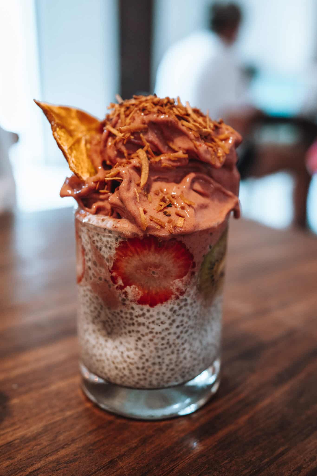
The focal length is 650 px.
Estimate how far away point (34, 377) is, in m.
0.37
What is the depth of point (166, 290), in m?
0.32
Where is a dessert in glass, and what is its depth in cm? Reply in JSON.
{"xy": [148, 250], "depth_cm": 31.4}
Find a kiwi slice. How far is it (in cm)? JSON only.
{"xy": [214, 269], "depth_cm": 33.8}
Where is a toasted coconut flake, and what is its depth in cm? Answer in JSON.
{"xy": [143, 167], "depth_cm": 31.5}
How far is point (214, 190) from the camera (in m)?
0.33
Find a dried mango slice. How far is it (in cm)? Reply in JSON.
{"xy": [74, 136], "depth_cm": 34.3}
